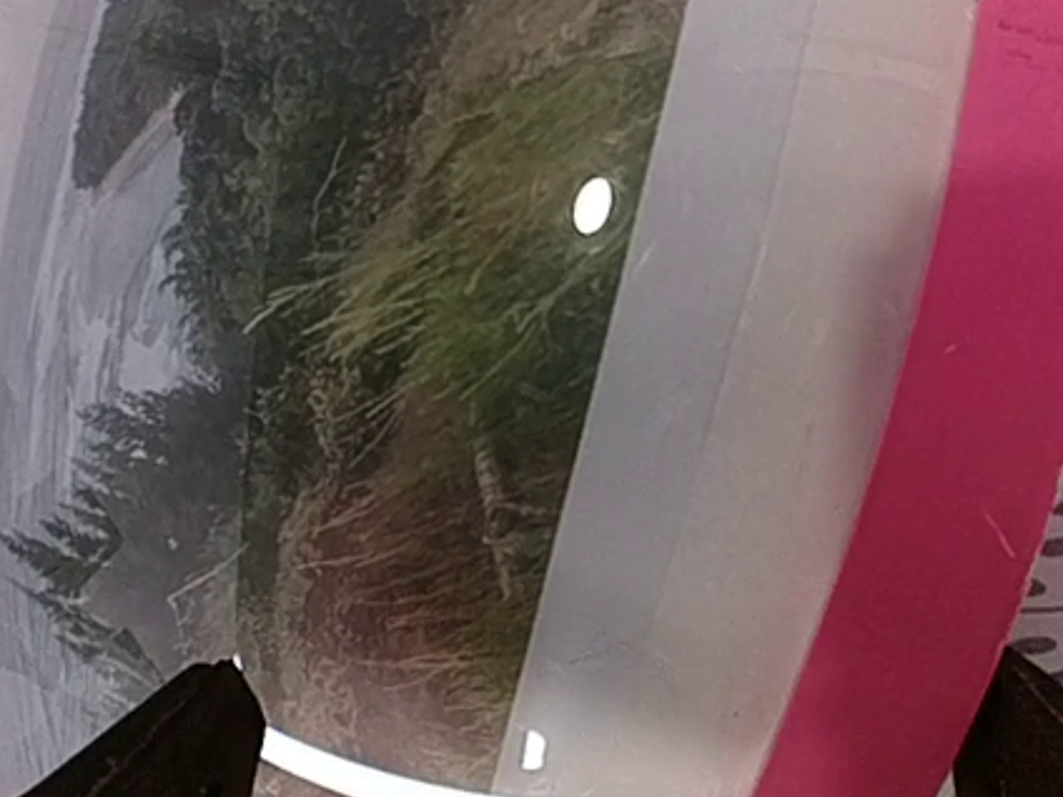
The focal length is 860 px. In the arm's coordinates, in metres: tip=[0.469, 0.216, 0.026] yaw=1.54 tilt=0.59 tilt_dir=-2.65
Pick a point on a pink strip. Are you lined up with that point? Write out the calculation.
Pink strip: at (994, 384)
Where the gripper would land: (628, 681)
Gap right in the picture ≈ 0.046 m
Gap up in the picture ≈ 0.038 m
Picture right, in the arm's axes = (cos(yaw), sin(yaw)) = (cos(1.54), sin(1.54)) = (0.031, 1.000)
Picture up, in the arm's axes = (-sin(yaw), cos(yaw)) = (-1.000, 0.031)
Move = gap right × picture right + gap up × picture up = 0.046 × (0.031, 1.000) + 0.038 × (-1.000, 0.031) = (-0.037, 0.047) m
Goal = tip + move = (0.469, 0.216) + (-0.037, 0.047) = (0.432, 0.263) m
Length of the move = √((-0.037)² + 0.047²) = 0.060 m
Lined up (within 0.02 m)? 0.060 ≥ 0.02, so no
